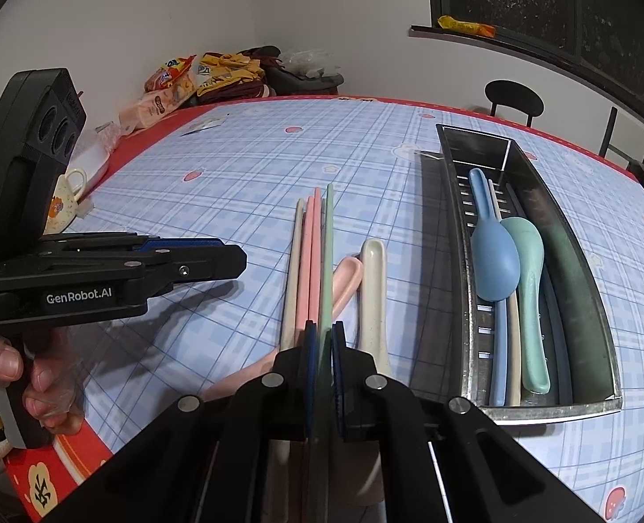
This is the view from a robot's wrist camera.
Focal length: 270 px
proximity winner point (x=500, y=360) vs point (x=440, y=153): Point (x=500, y=360).
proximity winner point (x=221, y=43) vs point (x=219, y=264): Point (x=219, y=264).
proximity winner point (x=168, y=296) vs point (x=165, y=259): Point (x=165, y=259).
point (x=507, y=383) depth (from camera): 0.106 m.
